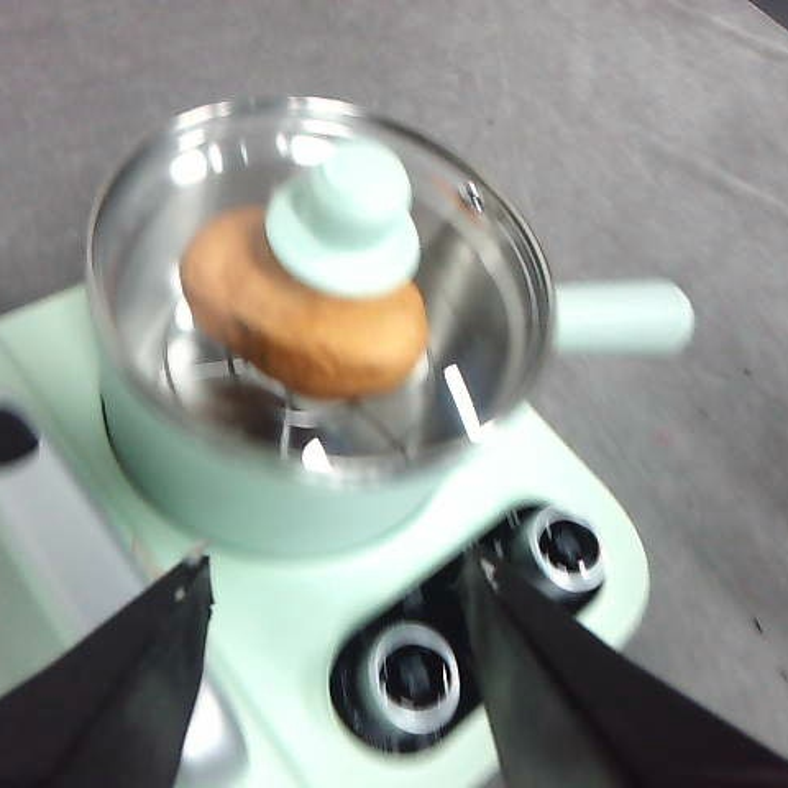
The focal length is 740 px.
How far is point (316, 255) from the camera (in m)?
0.231
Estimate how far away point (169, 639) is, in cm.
9.8
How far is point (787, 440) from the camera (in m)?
0.449
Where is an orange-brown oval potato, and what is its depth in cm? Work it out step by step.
Pixel: (329, 345)
Edge pixels: (186, 253), (412, 367)
Size in the image = sqrt((412 - 186)^2 + (367 - 253)^2) = 253 px
Actual size ≈ 8.8 cm
Depth = focal length * actual size / size in the image = 740 * 8.8 / 253 = 25.7 cm
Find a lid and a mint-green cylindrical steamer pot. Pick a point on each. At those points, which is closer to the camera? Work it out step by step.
Lid: pixel (233, 155), depth ≈ 28.2 cm
Mint-green cylindrical steamer pot: pixel (251, 467), depth ≈ 21.7 cm
Depths: 21.7 < 28.2
Closer: mint-green cylindrical steamer pot
